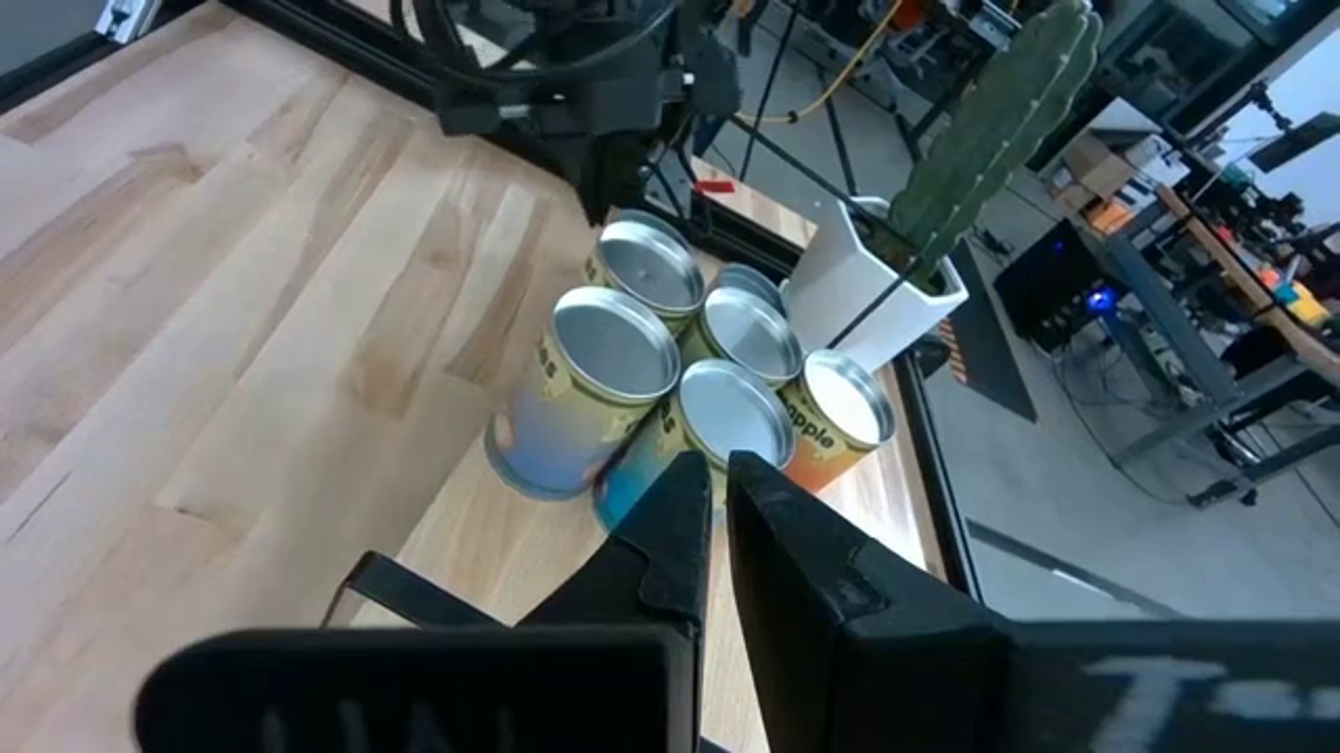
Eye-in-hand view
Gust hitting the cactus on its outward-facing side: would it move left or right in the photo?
left
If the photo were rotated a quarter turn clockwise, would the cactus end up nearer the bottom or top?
bottom
